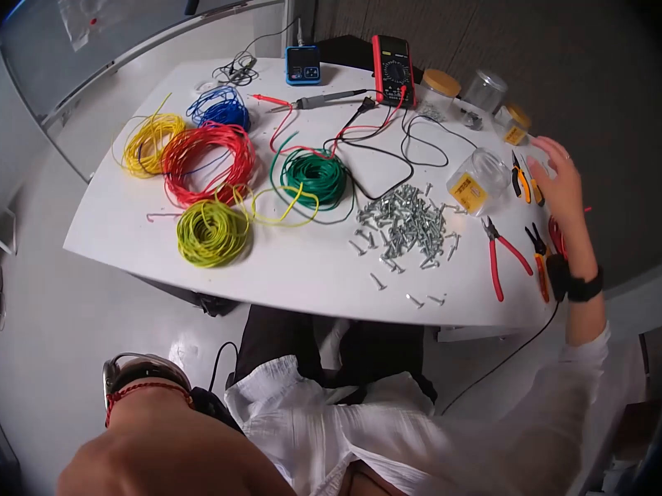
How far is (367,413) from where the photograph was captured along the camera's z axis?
0.231 metres

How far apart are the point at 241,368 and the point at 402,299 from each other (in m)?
0.343

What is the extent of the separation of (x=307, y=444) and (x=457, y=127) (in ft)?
2.092

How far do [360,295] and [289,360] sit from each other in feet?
0.790

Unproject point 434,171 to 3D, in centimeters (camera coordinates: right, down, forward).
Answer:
(18.9, -13.9, 42.0)

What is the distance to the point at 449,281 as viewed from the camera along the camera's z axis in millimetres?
347

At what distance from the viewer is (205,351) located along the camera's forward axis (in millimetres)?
869

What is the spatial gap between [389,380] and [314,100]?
56.4cm

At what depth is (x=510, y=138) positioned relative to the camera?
1.665ft

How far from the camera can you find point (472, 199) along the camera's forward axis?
379mm

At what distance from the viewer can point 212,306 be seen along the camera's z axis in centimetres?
84.7

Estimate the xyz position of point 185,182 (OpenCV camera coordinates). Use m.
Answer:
(-0.234, -0.105, 0.350)

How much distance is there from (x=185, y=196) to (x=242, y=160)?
98 mm

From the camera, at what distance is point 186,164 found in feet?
1.170

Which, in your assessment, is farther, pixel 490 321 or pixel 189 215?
pixel 490 321

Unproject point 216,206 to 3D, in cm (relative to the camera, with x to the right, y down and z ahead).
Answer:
(-14.8, -5.3, 30.4)

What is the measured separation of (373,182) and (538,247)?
372mm

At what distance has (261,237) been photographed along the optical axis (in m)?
0.335

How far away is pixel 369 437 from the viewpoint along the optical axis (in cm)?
19.5
